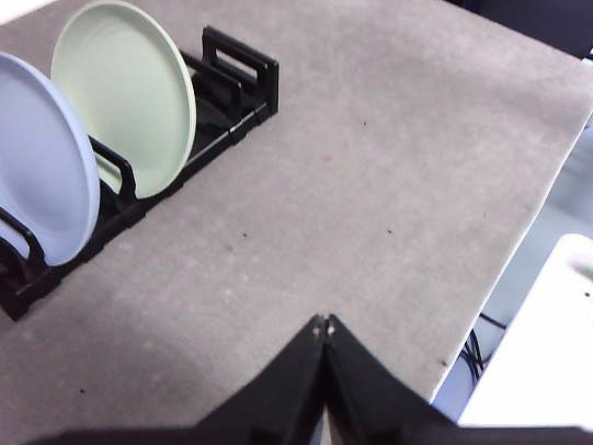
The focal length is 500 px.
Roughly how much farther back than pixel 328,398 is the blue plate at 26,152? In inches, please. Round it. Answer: 15 in
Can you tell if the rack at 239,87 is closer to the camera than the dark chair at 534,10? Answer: yes
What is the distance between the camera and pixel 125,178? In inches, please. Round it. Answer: 21 in
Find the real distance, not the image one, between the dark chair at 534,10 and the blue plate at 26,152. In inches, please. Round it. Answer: 57 in
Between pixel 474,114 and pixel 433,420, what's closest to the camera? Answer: pixel 433,420
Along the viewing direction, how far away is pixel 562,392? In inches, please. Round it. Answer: 18 in
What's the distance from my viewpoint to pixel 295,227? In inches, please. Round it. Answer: 22 in
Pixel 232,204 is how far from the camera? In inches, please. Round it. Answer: 23 in
